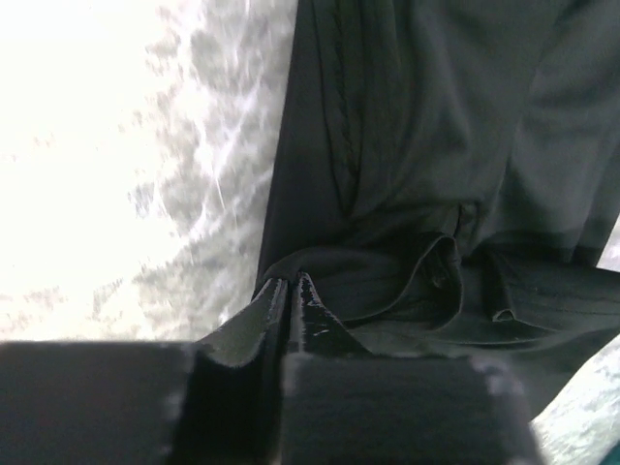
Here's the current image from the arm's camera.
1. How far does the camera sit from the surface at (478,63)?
about 6.6 inches
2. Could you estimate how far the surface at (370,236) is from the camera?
about 7.2 inches
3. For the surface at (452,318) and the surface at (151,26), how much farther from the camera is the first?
about 1.9 inches
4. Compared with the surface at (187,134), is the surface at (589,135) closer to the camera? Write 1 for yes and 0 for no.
0
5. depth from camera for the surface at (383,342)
about 7.5 inches
